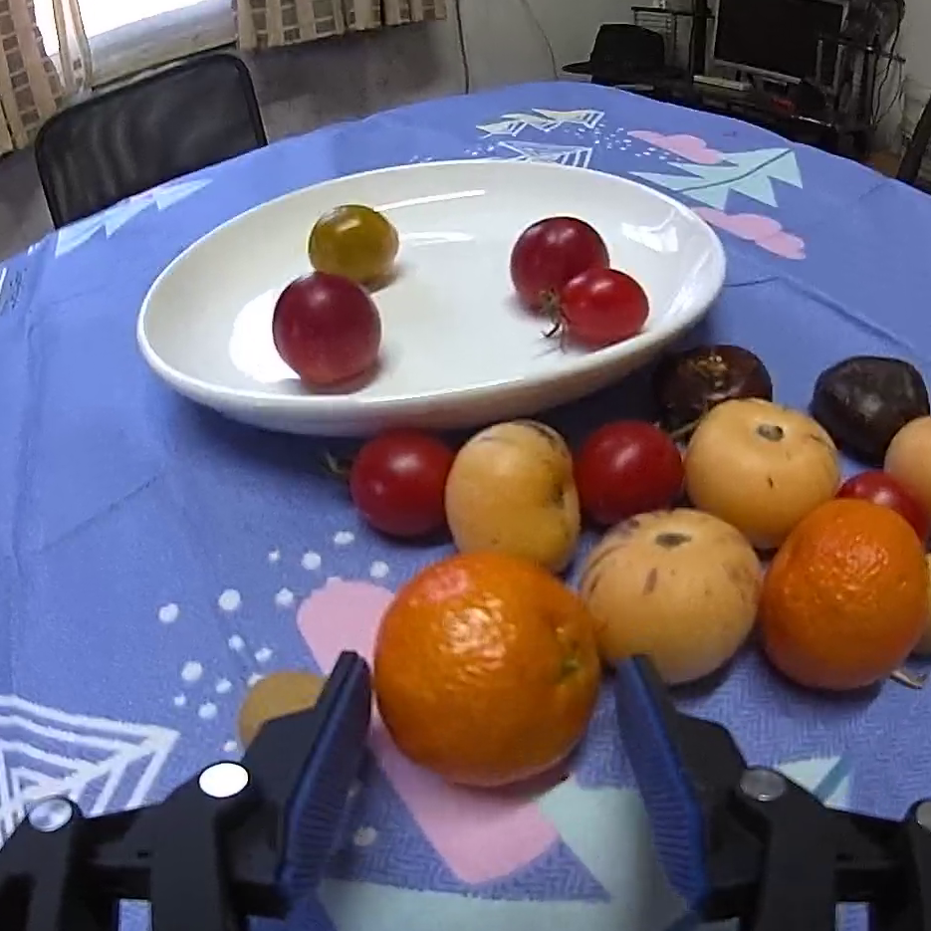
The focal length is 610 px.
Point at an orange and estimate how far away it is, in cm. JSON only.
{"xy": [489, 669], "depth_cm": 10.4}
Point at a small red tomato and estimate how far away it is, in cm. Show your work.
Pixel: (400, 472)
Edge pixels: (392, 536), (405, 430)
Apparent size = √((405 − 392)² + (536 − 430)²) = 107 px
True size ≈ 2.9 cm
Depth = focal length × true size ÷ apparent size = 610 × 2.9 ÷ 107 = 16.5 cm
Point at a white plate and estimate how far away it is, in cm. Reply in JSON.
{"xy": [467, 354], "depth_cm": 22.5}
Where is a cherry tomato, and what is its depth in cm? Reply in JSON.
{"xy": [323, 324], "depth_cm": 19.3}
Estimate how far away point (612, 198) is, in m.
0.296
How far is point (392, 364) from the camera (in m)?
0.222
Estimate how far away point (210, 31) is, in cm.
88.6
